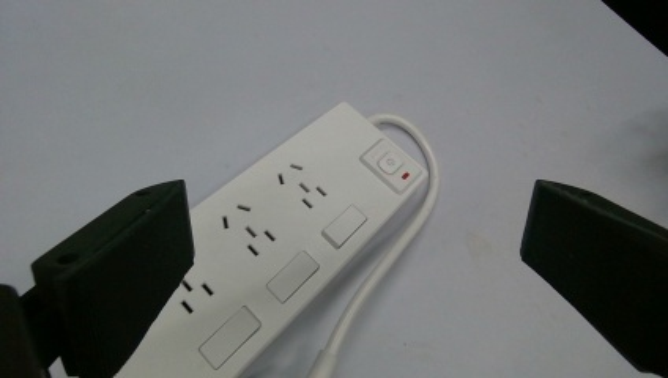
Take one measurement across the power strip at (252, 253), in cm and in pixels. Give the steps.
Physical size ≈ 8.4 cm
Edge pixels: (200, 204), (305, 304)
Size in the image = √((305 - 200)² + (304 - 204)²) = 145 px
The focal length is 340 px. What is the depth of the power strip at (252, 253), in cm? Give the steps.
Distance from the camera = focal length × physical size / size in the image = 340 × 8.4 / 145 = 19.7 cm
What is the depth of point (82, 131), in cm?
23.2
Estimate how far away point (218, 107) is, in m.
0.262
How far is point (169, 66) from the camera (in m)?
0.271
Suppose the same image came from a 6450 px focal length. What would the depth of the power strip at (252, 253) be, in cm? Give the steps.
Distance from the camera = focal length × physical size / size in the image = 6450 × 8.4 / 145 = 373.7 cm
